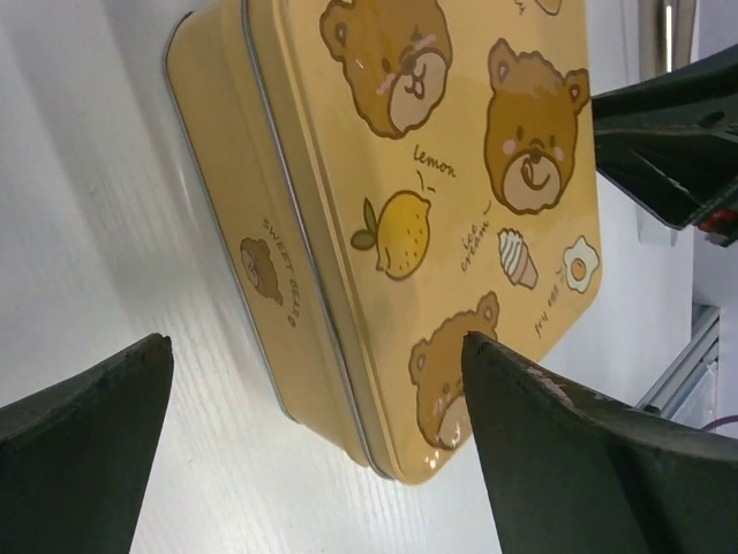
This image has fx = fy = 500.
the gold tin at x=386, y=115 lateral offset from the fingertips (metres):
0.023 right
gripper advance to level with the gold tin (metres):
0.058
